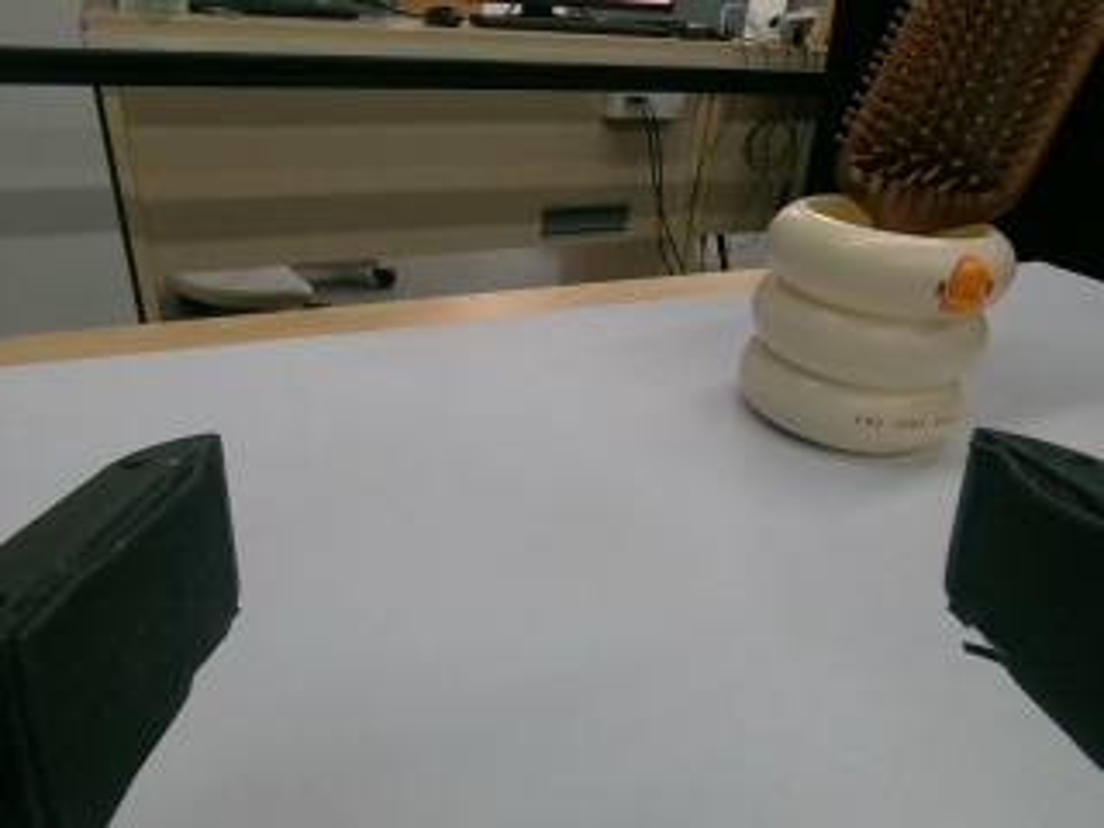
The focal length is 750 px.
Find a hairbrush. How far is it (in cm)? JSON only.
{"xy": [981, 63], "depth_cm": 31.8}
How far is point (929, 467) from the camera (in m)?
0.333
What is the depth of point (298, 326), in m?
0.487
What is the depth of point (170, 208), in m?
1.306
